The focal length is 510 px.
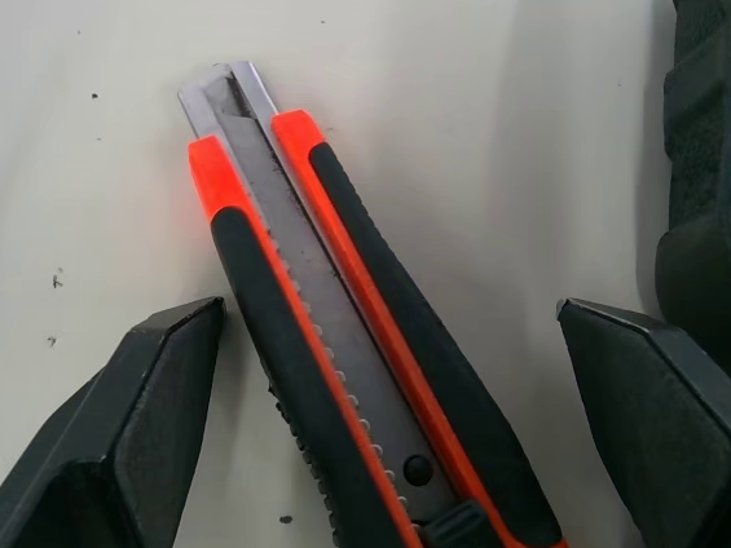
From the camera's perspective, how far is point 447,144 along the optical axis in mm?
122

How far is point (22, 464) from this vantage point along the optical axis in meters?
0.056

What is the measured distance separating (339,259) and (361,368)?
0.021 meters

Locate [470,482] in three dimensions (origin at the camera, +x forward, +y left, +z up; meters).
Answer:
(0.078, -0.016, -0.033)

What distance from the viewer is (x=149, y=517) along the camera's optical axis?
0.208ft

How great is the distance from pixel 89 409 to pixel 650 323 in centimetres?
8.2

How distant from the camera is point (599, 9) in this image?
0.468ft

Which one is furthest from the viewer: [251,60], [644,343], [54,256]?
[251,60]

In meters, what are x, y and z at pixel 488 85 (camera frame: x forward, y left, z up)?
(0.130, -0.031, 0.047)

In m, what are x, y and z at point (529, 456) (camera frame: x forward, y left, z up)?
(0.098, -0.032, -0.036)

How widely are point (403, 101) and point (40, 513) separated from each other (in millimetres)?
110

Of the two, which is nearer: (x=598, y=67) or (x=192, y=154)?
(x=192, y=154)

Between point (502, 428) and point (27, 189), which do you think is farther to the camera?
point (27, 189)

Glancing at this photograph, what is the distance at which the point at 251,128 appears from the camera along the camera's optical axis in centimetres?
11.0

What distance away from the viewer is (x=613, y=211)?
11.8 cm

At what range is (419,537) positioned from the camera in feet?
0.247

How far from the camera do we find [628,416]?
8.0cm

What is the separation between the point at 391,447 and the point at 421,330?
0.021 metres

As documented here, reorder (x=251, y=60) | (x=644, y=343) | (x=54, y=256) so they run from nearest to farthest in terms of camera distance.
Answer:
(x=644, y=343)
(x=54, y=256)
(x=251, y=60)

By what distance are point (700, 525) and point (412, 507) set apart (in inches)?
1.54

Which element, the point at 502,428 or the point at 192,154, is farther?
the point at 192,154

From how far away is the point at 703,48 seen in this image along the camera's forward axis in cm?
11.4
